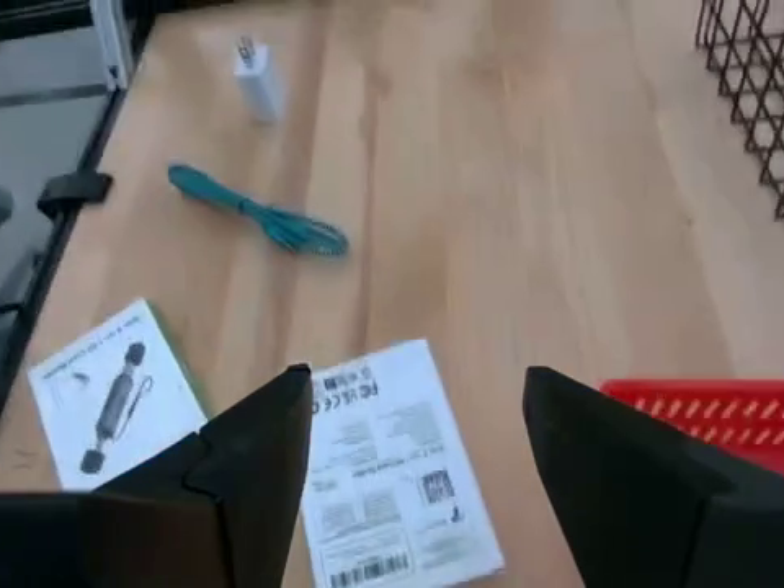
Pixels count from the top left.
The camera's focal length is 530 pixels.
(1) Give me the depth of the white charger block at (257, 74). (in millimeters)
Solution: Roughly 383 mm
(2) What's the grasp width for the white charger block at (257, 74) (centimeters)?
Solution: Roughly 3.3 cm
